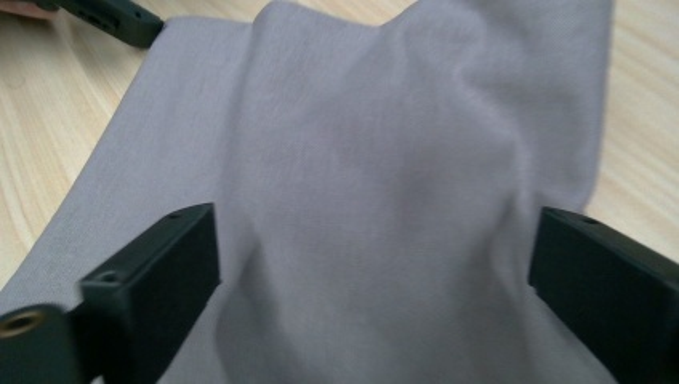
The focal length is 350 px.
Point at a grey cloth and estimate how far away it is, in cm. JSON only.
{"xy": [378, 144], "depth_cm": 15.7}
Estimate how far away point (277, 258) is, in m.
0.138
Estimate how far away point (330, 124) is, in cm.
16.5
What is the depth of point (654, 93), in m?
0.157
